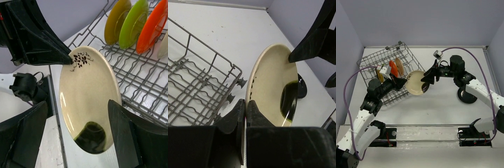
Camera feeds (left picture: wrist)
How far are the tips of the gripper jaws from the dark gold plate at pixel (118, 18)? Give it in meters. Return JSON.
=> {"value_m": 0.360}
Would you say the orange plate at pixel (152, 24) is left or right of the gripper? Return JSON.
=> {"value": "right"}
From the jaws, how far left or right is the lime green plate at pixel (134, 21)? Give it in meters. Return JSON. Count right as positive.
=> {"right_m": 0.148}
What's the along-axis gap between the gripper tips and the orange plate at pixel (152, 24)? Give it in meters. Return JSON.
=> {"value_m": 0.237}
How much further along its pointing direction must the tool tip go to reach the level of the lime green plate at pixel (134, 21)? Give it in meters. Return JSON.
=> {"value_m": 0.289}
